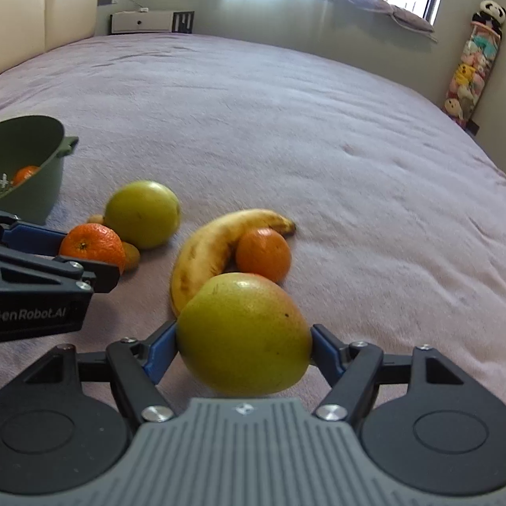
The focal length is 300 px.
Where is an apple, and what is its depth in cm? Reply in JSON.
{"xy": [243, 336], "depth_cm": 11.3}
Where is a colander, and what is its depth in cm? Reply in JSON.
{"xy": [31, 149], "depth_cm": 29.3}
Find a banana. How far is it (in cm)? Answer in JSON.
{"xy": [210, 244], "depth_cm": 24.3}
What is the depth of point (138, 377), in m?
0.072
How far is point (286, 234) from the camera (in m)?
0.298
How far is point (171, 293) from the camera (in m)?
0.220
